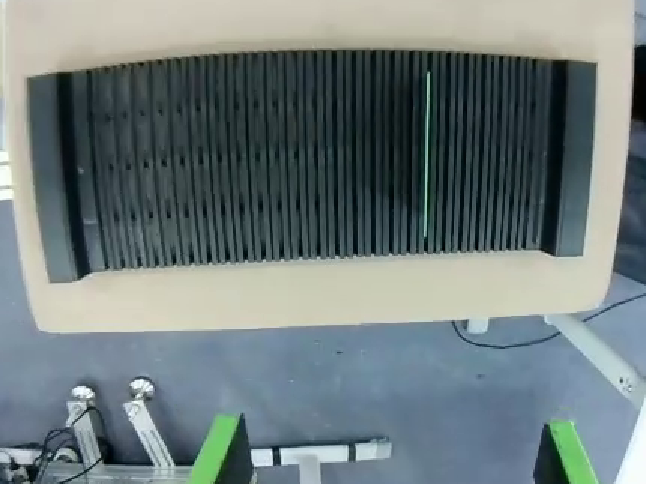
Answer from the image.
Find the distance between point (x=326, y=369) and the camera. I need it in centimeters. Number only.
154.0
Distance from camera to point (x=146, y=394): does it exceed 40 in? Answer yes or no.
Yes.
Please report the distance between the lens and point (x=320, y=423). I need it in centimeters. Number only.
158.8
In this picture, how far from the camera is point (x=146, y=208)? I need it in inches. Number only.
17.7
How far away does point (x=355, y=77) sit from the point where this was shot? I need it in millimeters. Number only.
430
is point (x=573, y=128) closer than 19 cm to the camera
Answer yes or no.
No.
